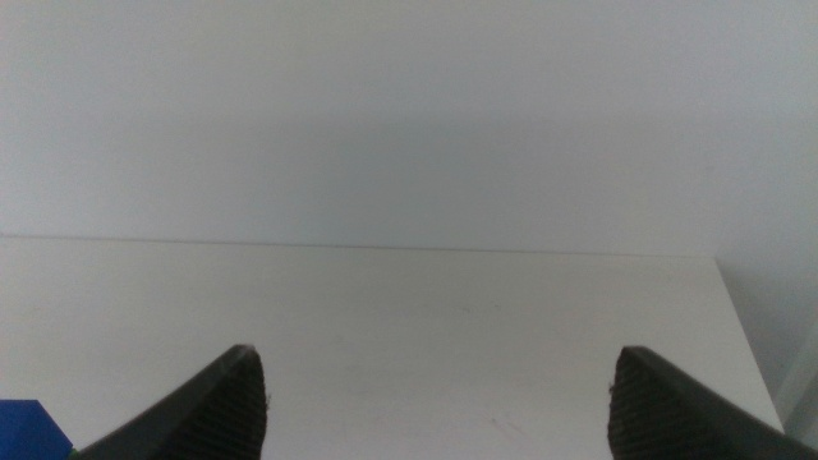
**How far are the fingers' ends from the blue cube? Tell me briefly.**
I'd put it at 0.326m.

